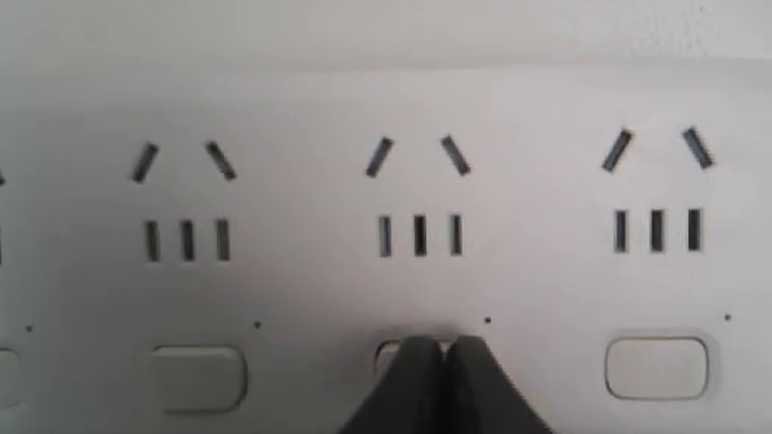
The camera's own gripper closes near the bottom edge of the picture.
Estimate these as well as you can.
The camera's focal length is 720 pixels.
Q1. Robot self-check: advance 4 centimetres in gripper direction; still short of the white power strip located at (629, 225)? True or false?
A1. false

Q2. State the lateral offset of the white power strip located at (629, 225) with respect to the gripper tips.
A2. 3.3 centimetres to the right

